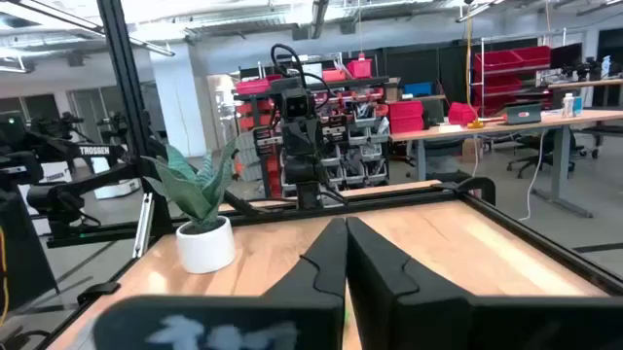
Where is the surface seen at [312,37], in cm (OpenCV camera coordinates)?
(-0.2, -206.5, 467.3)

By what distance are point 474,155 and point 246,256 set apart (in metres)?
3.442

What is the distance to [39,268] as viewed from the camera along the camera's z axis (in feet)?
7.322

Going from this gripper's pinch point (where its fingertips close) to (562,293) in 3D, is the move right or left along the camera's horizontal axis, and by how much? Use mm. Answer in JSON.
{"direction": "right", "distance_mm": 305}

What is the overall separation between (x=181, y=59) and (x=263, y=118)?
2999 mm

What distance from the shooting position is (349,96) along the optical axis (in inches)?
86.77

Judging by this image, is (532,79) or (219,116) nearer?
(532,79)

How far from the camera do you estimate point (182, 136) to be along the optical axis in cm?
494.5

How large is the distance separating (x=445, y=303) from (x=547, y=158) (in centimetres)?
365.8

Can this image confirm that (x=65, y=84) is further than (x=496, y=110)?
Yes

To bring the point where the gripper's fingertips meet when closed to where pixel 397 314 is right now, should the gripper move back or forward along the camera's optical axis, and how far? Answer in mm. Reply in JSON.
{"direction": "back", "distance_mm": 53}

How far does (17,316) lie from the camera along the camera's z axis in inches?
78.84

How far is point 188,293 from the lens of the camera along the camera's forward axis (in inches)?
19.56

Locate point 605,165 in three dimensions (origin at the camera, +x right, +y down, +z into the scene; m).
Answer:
(3.105, -0.109, 3.309)

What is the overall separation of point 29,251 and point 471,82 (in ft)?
14.257

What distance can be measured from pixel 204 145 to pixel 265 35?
195.0cm

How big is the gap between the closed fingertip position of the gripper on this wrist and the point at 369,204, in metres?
0.660

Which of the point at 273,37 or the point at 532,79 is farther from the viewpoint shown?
the point at 273,37

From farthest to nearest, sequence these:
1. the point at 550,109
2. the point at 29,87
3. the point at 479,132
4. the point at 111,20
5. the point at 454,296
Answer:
the point at 29,87, the point at 550,109, the point at 479,132, the point at 111,20, the point at 454,296

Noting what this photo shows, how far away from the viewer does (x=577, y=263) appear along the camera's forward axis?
0.432 m

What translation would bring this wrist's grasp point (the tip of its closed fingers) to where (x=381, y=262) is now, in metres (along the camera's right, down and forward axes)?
(0.005, 0.001, -0.038)

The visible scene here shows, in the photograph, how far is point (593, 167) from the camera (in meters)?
3.292

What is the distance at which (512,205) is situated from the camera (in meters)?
2.631

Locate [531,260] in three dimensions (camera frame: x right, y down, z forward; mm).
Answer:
(330, 127, 472)

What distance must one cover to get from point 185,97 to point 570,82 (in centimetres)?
496.7

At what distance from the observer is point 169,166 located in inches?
21.51

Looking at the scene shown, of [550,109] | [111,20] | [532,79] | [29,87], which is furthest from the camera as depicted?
[29,87]
